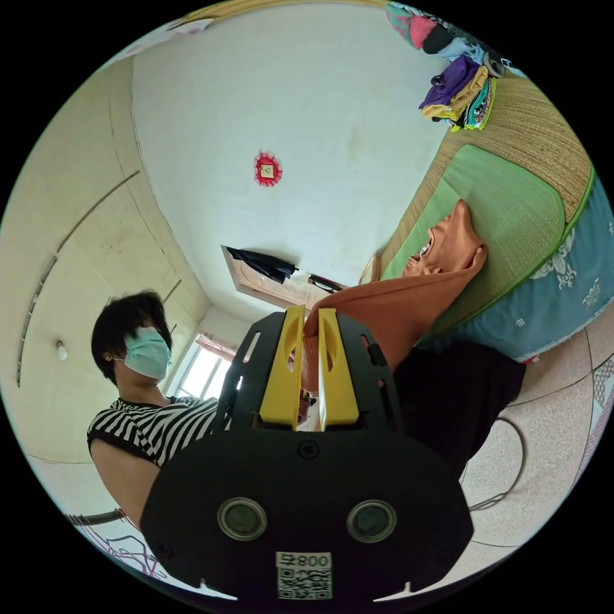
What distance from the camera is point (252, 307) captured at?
4499 millimetres

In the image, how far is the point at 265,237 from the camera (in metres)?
2.334

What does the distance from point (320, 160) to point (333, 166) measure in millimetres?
127

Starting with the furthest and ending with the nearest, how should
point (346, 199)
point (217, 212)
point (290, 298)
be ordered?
point (290, 298) > point (217, 212) > point (346, 199)

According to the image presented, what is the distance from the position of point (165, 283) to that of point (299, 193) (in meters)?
3.331

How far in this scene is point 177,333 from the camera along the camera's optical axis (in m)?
4.085

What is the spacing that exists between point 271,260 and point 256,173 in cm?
130.8

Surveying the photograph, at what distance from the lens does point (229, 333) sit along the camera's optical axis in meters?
4.964

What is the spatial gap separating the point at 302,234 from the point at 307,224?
174mm

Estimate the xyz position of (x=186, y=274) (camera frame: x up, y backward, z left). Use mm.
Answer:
(875, -3620, 2922)

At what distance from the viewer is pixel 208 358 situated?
4.998 m

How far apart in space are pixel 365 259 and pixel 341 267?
0.376 meters

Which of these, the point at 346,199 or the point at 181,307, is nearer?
the point at 346,199

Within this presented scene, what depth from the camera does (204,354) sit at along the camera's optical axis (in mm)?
5019

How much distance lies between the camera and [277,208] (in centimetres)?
187.6

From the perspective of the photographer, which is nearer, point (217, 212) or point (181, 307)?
point (217, 212)

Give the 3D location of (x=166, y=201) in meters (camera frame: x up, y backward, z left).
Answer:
(1.768, -1.998, 2.298)

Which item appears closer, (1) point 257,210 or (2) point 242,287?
(1) point 257,210

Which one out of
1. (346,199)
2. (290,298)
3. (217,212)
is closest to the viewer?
(346,199)

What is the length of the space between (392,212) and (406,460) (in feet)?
6.407

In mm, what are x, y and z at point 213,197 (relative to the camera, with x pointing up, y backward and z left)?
(1489, -1872, 1253)

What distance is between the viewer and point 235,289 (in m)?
3.948

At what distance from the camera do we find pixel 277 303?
13.310 feet
